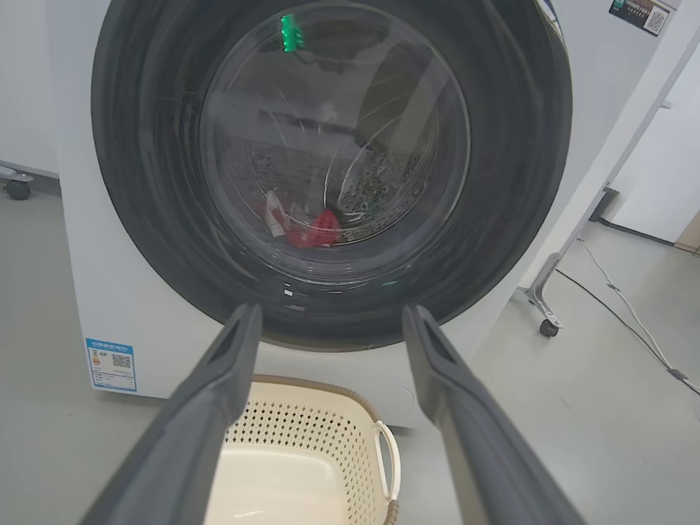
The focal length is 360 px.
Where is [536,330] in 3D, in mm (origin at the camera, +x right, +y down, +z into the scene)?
(622, 230, 1190)

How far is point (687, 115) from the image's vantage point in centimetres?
249.7

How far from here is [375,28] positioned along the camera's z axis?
351 mm

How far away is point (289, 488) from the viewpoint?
513mm

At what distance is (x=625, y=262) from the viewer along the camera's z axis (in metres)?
2.225

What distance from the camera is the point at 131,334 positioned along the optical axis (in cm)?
47.6

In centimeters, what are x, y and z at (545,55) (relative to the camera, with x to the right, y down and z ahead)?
(16.8, -17.8, 31.3)

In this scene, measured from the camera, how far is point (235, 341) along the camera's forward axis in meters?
0.085

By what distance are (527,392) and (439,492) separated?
437 millimetres

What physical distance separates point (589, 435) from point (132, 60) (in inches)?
42.94

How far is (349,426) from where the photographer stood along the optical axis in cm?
53.4

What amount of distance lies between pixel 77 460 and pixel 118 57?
517mm

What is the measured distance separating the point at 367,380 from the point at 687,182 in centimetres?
343.7

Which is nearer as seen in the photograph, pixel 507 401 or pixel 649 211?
pixel 507 401

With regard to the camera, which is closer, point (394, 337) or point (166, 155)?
point (166, 155)

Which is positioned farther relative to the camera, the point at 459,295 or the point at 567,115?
the point at 459,295

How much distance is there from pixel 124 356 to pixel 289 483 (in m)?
0.312

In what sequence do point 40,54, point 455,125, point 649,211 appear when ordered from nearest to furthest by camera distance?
point 455,125 → point 40,54 → point 649,211

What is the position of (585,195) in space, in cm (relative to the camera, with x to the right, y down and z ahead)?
(69.1, -19.7, 106.0)

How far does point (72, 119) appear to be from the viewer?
33.7 centimetres

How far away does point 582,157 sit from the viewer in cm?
40.7

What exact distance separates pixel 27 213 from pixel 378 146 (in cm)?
104.0

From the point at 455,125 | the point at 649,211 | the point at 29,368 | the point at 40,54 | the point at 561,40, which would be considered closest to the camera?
the point at 561,40
